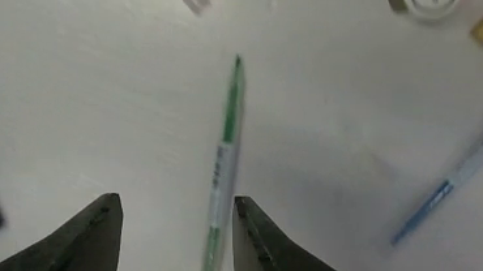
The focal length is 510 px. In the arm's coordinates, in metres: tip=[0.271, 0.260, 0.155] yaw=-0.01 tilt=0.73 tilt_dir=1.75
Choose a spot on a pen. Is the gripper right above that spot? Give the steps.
Pen: pixel (227, 149)
Where the gripper would land: (225, 139)
Offset right in the image ≈ 0.001 m
Offset up in the image ≈ -0.005 m
Image right, in the arm's axes = (cos(yaw), sin(yaw)) = (cos(-0.01), sin(-0.01)) = (1.000, -0.010)
Image up, in the arm's axes = (-sin(yaw), cos(yaw)) = (0.010, 1.000)
Move = offset right × image right + offset up × image up = 0.001 × (1.000, -0.010) + (-0.005) × (0.010, 1.000) = (0.001, -0.005) m
Goal = tip + move = (0.271, 0.260) + (0.001, -0.005) = (0.272, 0.255) m
Distance to move = √(0.001² + (-0.005)²) = 0.005 m
Lined up (within 0.02 m)? 0.005 < 0.02, so yes
